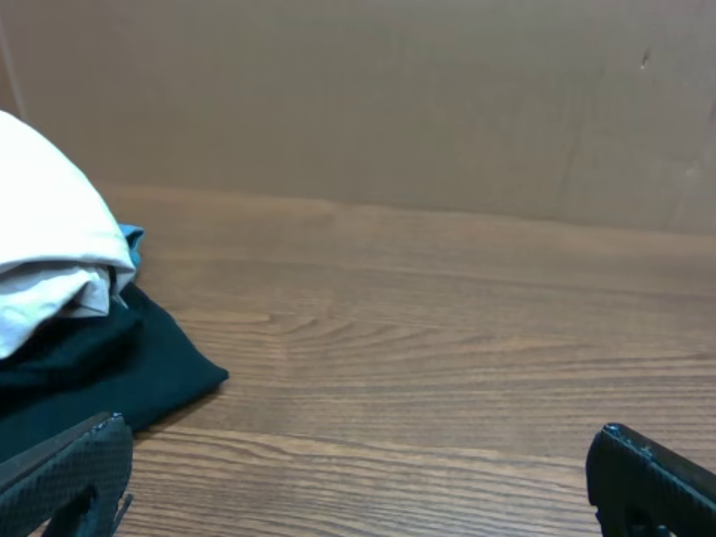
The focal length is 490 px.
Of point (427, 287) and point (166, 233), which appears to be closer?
point (427, 287)

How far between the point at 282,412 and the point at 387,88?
39.1cm

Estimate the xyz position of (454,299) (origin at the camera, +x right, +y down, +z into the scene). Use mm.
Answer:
(88, 28, 444)

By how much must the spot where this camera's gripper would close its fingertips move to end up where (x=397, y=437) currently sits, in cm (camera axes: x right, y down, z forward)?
(2.4, 7.2, 20.7)

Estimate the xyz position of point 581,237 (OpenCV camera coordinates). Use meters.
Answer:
(0.267, -0.037, 0.574)

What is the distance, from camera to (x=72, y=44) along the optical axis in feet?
1.78

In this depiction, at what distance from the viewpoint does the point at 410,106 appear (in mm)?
561

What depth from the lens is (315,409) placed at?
0.32 meters

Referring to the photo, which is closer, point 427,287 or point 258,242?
point 427,287

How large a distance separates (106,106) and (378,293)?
40.5 centimetres

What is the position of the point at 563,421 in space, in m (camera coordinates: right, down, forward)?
(0.139, 0.103, 0.324)

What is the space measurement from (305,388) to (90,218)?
173mm

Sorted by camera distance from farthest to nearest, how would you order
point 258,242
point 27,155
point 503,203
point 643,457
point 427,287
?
point 503,203 > point 258,242 > point 427,287 > point 27,155 > point 643,457

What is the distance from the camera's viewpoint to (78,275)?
0.854ft

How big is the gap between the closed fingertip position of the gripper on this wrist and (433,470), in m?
0.21

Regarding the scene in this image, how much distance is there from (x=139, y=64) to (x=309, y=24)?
0.657 feet

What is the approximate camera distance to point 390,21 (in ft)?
1.70

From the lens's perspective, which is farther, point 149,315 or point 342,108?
point 342,108

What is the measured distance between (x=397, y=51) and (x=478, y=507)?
46.0 cm

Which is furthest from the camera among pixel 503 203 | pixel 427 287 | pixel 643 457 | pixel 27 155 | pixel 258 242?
pixel 503 203

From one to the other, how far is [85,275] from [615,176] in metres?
0.58

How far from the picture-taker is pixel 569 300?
17.90 inches

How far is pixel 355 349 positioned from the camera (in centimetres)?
37.4

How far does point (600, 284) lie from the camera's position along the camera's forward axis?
483 millimetres

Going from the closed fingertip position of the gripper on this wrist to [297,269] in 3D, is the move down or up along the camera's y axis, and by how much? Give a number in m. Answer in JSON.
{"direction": "up", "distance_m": 0.033}

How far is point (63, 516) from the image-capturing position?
0.08 metres

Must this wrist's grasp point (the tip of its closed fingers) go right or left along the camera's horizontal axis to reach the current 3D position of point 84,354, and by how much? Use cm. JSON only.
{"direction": "left", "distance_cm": 15.1}
